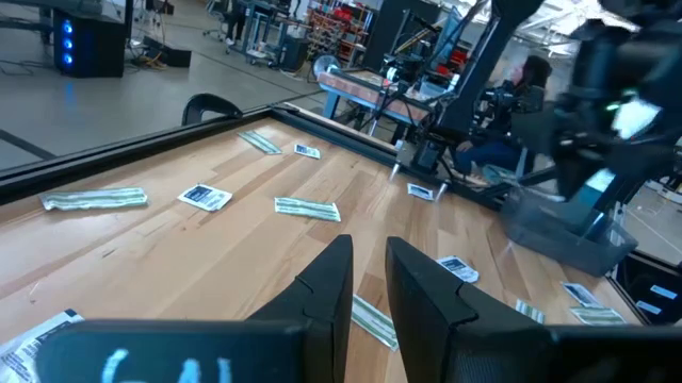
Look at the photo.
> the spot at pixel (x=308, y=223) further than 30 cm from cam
Yes.
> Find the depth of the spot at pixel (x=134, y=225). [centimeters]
34.0 cm.
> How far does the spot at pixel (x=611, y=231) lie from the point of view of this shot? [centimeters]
64.8 cm.
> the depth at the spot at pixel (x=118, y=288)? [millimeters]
271 mm.
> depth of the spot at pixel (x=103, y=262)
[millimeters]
288 mm.
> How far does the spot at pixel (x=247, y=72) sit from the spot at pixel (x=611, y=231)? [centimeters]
447.3 cm.
